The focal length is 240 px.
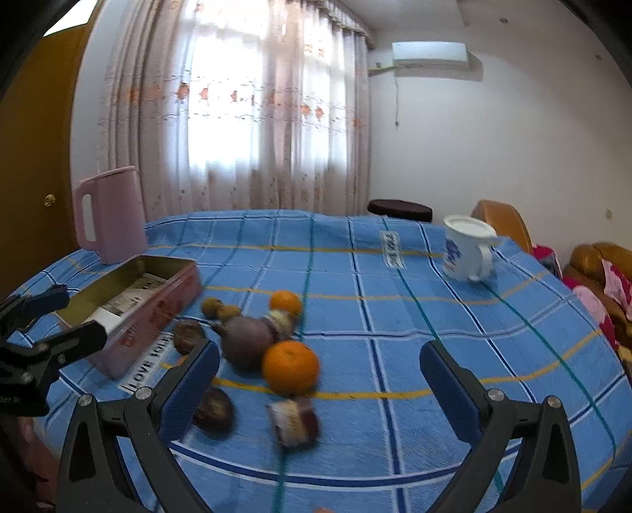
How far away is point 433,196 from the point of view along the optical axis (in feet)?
7.29

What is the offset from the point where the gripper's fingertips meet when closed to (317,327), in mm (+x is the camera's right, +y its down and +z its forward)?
(-3, 26, 139)

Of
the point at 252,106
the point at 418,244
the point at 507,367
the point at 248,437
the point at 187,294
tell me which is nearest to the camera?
the point at 248,437

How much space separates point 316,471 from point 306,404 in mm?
51

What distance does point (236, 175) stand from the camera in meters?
1.30

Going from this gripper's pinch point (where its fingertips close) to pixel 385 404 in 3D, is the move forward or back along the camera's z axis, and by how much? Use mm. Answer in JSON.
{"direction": "forward", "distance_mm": 42}

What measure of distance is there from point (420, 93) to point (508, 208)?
1.64 meters

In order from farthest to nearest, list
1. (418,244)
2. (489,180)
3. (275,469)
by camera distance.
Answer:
1. (489,180)
2. (418,244)
3. (275,469)

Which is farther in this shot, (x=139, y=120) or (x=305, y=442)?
(x=139, y=120)

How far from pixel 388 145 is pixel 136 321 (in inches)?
105.88

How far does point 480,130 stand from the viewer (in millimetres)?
1664

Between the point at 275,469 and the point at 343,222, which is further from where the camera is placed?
the point at 343,222

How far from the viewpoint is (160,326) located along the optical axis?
0.24m

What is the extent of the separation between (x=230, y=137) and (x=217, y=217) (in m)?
0.98

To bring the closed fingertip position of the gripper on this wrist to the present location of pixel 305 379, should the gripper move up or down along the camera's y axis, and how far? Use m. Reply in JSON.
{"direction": "down", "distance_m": 0.048}

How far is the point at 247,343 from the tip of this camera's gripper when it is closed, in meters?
0.09

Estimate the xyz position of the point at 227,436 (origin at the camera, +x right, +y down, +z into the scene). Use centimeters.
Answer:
(-6.8, 12.2, 14.0)

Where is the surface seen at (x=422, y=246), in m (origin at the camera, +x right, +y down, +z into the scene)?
(0.207, -0.051, 0.451)

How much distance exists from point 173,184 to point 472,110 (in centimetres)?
258.9

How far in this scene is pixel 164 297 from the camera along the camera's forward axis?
24.6cm

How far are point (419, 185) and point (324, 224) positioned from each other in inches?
87.41

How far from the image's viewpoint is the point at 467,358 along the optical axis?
0.21 metres

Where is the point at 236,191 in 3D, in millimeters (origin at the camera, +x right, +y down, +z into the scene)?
(-490, -482, 1340)

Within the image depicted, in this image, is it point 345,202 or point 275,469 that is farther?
point 345,202

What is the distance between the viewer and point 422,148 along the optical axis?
2107 mm

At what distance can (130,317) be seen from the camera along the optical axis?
0.19 metres

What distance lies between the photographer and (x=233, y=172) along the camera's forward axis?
1277 mm
